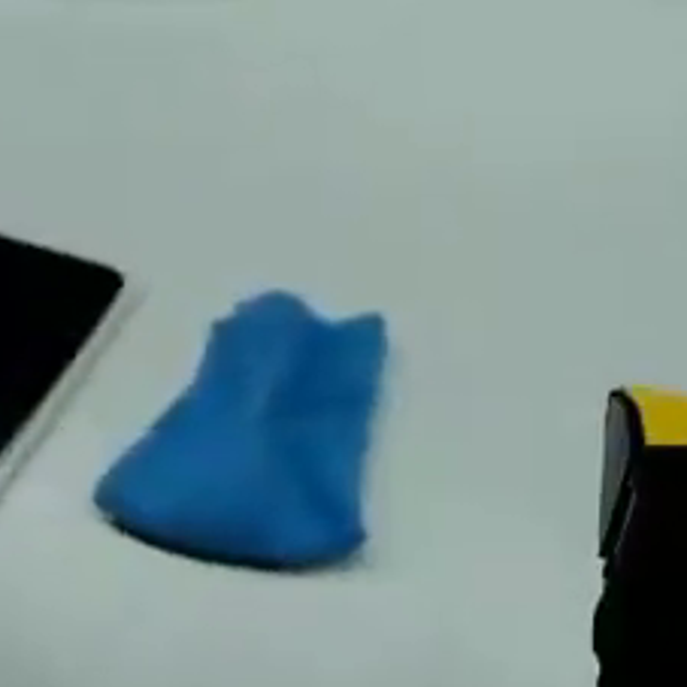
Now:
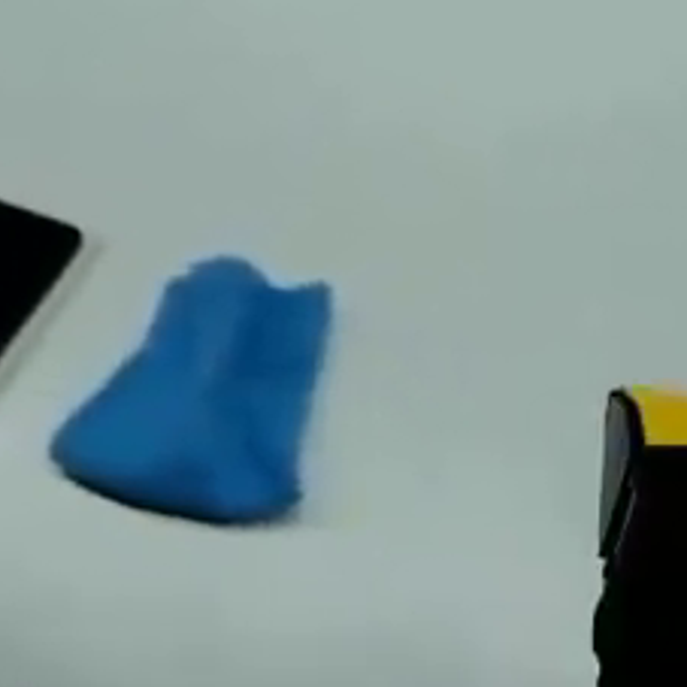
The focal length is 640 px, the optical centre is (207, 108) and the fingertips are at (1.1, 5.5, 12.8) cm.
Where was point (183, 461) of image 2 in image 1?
[236, 505]
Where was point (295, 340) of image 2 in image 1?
[348, 375]
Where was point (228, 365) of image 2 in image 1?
[281, 403]
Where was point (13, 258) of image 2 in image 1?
[52, 304]
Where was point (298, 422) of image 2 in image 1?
[356, 459]
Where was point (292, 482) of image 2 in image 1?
[354, 523]
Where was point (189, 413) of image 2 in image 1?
[241, 455]
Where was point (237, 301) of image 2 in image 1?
[287, 337]
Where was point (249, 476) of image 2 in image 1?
[308, 518]
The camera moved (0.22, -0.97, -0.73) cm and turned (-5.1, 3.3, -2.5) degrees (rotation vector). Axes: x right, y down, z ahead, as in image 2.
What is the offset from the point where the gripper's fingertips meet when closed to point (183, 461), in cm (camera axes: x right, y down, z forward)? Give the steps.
Match in image 1: (236, 505)
Lens distortion: too large to triangulate
Depth ~ 19.6 cm
Right of the camera ~ -0.9 cm
Down from the camera ~ 12.2 cm
Offset = (right, down, depth) - fingertips = (-0.9, 12.2, 19.6) - (1.1, 5.5, 12.8) = (-2.0, 6.7, 6.8) cm
Between the fingers? no
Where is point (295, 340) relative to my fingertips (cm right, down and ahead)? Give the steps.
Match in image 1: (348, 375)
Lens distortion: too large to triangulate
Depth ~ 24.2 cm
Right of the camera ~ 3.5 cm
Down from the camera ~ 9.3 cm
Offset = (right, down, depth) - fingertips = (3.5, 9.3, 24.2) - (1.1, 5.5, 12.8) = (2.4, 3.8, 11.4) cm
Between the fingers? no
